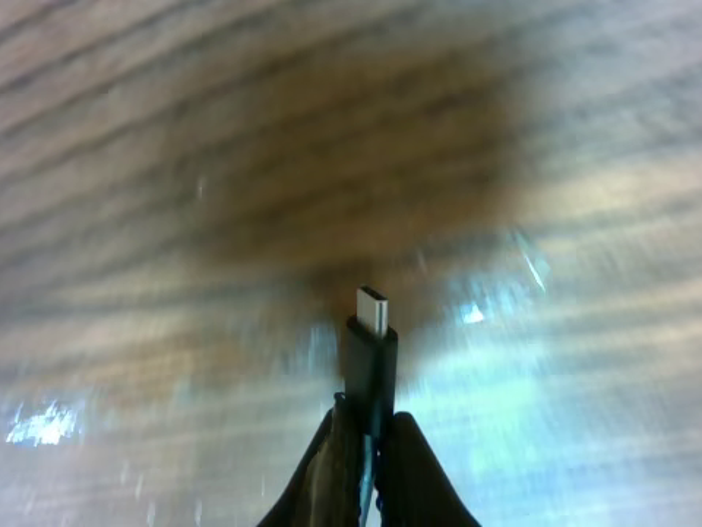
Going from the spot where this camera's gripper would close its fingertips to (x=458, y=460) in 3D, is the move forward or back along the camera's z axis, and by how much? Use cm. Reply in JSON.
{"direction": "forward", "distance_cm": 1.8}

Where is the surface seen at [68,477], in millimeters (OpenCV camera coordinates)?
(-71, 54, 124)

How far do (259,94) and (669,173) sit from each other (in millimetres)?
75

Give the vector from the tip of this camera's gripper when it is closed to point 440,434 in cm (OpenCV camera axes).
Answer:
(1.4, 0.5, 1.5)

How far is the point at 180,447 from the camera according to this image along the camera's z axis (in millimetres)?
117

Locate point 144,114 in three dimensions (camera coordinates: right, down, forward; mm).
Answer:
(-37, -26, 87)

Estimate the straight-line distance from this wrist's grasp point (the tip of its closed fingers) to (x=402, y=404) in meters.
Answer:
0.014

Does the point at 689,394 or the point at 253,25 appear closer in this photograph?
the point at 253,25

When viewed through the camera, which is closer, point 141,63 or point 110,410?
point 141,63

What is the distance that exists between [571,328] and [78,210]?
0.102m

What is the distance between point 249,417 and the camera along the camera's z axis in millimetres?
112

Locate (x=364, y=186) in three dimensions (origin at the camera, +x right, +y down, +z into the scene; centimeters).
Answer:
(0.3, -1.4, 8.9)

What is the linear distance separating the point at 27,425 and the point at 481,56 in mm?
130

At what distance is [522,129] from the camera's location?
0.269 ft

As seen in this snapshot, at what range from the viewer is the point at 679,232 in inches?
3.40

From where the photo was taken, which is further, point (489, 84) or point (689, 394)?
point (689, 394)

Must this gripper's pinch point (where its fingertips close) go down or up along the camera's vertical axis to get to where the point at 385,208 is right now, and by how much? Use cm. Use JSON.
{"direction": "up", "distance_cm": 4.5}

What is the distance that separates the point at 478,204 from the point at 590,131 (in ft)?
0.076

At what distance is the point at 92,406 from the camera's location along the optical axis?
4.51 inches

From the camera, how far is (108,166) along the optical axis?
9.1 centimetres

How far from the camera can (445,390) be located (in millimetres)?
105

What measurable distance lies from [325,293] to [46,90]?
0.203 ft

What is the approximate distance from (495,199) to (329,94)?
0.117 ft

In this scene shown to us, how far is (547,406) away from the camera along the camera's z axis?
10.4 cm

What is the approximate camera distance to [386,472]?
7.7 cm
